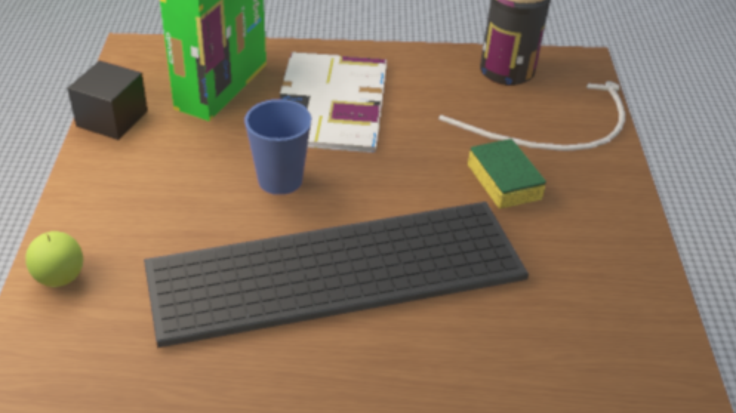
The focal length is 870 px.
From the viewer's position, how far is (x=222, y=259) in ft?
3.35

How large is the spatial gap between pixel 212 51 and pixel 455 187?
0.38m

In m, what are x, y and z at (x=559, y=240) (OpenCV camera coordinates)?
(0.233, 0.042, 1.095)

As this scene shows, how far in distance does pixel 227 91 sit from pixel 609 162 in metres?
0.54

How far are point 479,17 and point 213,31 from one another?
1665 millimetres

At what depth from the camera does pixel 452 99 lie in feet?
4.28

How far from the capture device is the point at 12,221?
1.96 m

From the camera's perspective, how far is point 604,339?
98.3 centimetres

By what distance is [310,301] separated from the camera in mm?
978

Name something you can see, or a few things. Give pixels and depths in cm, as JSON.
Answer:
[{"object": "box", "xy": [108, 99], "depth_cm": 115.5}, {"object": "sponge", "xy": [507, 173], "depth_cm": 113.5}, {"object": "keyboard", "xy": [328, 273], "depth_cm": 101.2}, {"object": "cup", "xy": [279, 154], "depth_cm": 107.5}]

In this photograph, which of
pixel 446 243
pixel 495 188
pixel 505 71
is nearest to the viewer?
pixel 446 243

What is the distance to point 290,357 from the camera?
0.94 m

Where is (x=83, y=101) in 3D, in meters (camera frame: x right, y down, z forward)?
(-0.390, -0.145, 1.176)

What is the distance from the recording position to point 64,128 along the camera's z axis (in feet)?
7.30

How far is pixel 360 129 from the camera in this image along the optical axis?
122.4cm

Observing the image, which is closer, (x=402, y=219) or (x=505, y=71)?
(x=402, y=219)

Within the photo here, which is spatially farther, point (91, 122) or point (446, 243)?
point (91, 122)

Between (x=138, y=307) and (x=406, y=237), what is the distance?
1.078 feet
